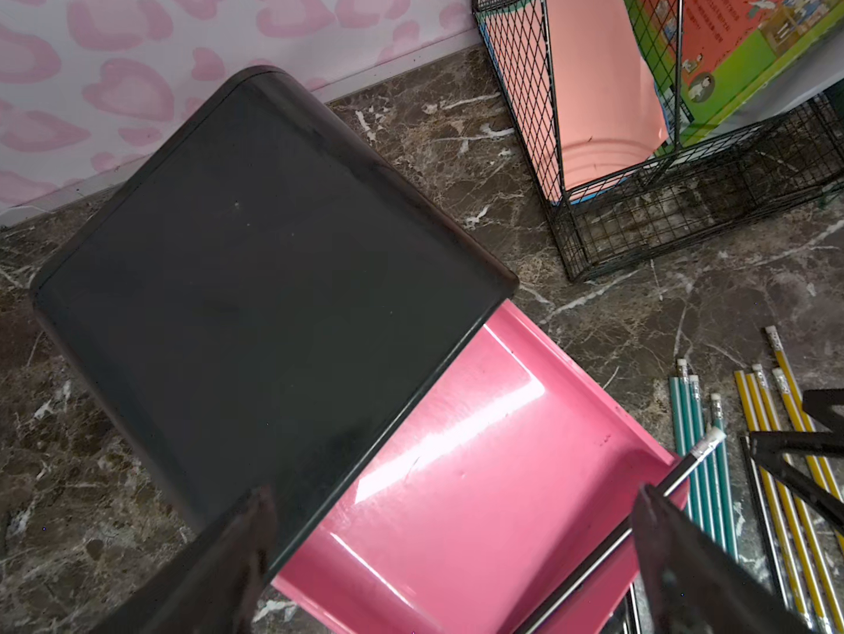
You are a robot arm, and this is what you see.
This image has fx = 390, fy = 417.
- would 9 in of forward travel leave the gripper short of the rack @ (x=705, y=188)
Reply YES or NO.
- YES.
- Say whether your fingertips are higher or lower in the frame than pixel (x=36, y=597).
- In the frame, the fingertips appear higher than pixel (x=36, y=597).
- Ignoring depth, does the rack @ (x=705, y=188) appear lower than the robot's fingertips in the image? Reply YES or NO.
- NO.
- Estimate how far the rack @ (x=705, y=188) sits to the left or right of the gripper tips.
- That's 24.5 cm to the right.
